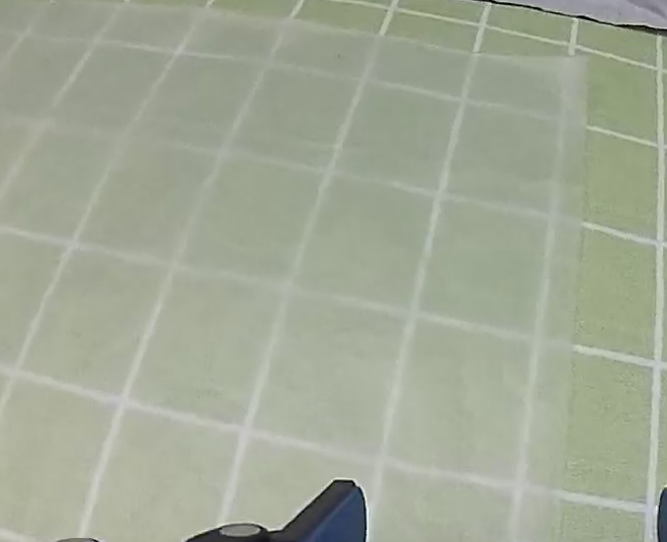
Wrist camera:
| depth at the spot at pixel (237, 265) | 23 centimetres |
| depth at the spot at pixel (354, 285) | 23 centimetres |
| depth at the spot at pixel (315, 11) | 30 centimetres |
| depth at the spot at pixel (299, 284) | 23 centimetres |
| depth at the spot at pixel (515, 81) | 27 centimetres |
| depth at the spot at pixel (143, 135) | 26 centimetres |
